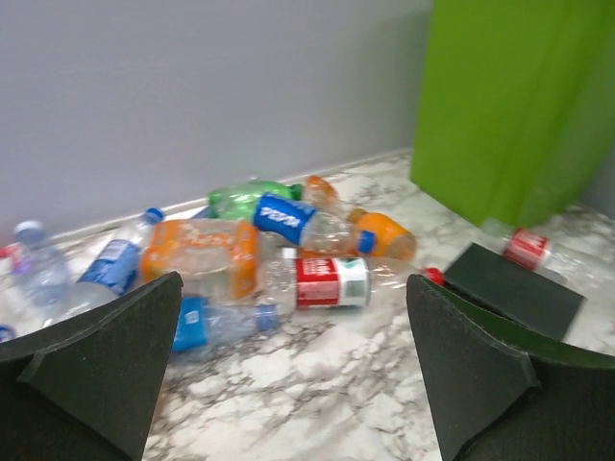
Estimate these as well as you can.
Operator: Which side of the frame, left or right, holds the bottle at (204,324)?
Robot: left
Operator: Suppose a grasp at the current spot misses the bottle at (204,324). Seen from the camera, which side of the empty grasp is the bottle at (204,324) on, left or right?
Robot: left
